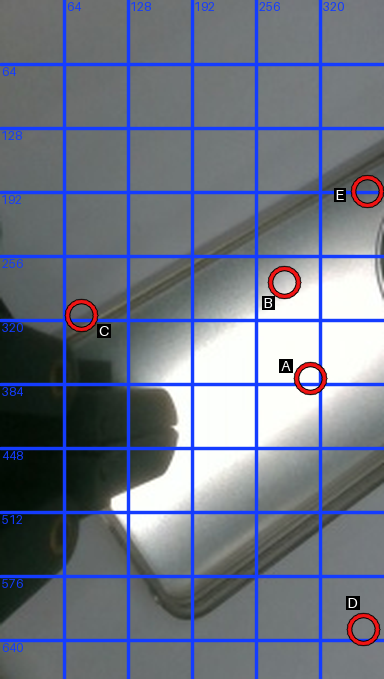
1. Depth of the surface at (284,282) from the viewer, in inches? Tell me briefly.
Roughly 5.5 inches.
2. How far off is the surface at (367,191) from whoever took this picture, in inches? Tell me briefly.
5.8 inches, roughly.
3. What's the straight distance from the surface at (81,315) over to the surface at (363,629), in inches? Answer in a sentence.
My estimate is 4.9 inches.
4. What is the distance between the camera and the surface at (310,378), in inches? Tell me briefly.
Depth: 5.4 inches.
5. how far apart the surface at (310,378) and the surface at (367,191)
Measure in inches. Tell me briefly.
roughly 2.3 inches
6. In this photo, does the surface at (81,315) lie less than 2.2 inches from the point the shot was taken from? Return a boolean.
false
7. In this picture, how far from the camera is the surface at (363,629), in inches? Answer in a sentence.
It's roughly 5.4 inches from the lens.
